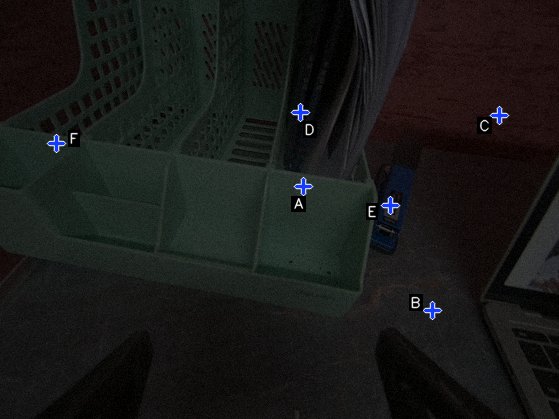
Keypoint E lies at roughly 0.251 metres from the camera.
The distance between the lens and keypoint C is 0.402 metres.
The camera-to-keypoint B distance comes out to 0.223 metres.
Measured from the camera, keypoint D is 0.227 metres away.
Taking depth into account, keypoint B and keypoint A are 0.159 metres apart.
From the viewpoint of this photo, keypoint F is 0.187 metres away.
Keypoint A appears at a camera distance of 0.193 metres.
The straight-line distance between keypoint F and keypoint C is 0.590 metres.
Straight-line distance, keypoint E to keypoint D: 0.128 metres.
